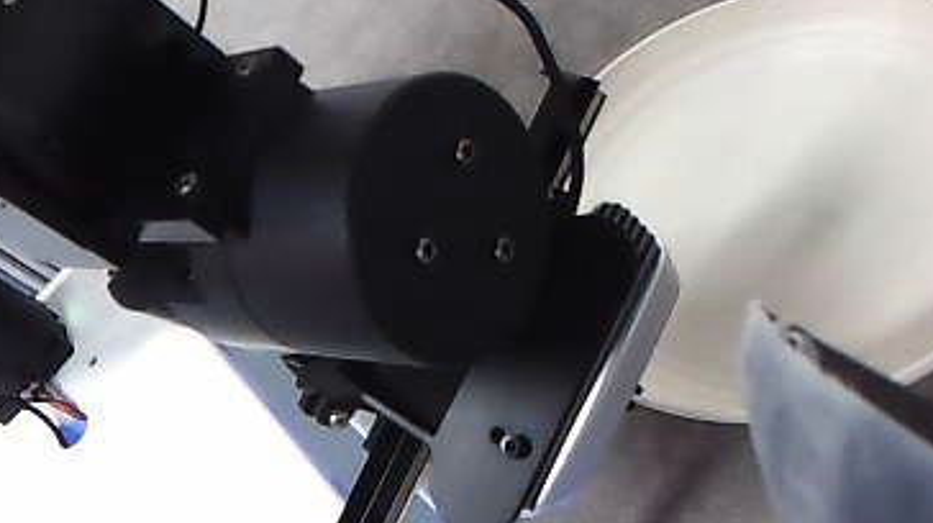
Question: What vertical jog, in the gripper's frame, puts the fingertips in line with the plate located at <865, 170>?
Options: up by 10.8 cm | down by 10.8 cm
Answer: down by 10.8 cm

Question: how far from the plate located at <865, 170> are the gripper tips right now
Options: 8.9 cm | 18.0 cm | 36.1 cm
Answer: 36.1 cm

